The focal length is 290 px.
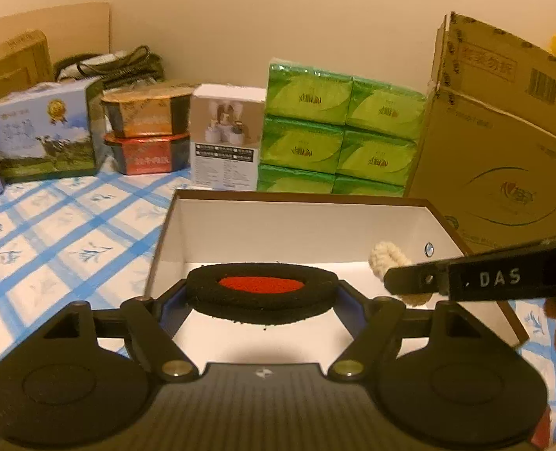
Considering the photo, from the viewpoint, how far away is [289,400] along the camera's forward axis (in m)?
0.051

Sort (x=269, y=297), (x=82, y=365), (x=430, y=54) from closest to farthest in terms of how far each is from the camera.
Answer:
(x=82, y=365), (x=269, y=297), (x=430, y=54)

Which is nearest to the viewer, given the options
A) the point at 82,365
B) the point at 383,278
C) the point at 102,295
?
the point at 82,365

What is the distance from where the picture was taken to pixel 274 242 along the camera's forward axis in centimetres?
38.1

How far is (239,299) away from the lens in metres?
0.128

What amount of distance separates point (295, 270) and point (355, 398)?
113 mm

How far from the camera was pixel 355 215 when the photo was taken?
369 mm

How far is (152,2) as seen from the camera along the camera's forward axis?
0.989 metres

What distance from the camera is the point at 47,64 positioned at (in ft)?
2.593

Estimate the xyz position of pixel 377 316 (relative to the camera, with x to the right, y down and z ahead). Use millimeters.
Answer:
(33, 30, 89)

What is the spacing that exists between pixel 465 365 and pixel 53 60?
1644mm

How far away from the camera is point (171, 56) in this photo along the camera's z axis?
1.114m

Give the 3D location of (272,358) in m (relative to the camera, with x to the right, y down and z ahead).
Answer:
(-0.005, 0.144, 0.292)

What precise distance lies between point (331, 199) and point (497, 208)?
1.055 feet

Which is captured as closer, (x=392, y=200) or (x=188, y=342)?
(x=188, y=342)

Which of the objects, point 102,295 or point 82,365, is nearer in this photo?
point 82,365

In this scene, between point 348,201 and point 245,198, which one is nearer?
point 245,198

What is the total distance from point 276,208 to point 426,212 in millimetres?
213

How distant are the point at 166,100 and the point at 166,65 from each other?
2.914 feet

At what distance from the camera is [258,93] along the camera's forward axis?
48.3cm

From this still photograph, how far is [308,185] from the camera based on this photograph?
49.7cm

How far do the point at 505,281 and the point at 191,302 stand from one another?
144 mm

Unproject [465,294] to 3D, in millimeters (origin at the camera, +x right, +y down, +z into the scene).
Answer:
(89, 33, 115)
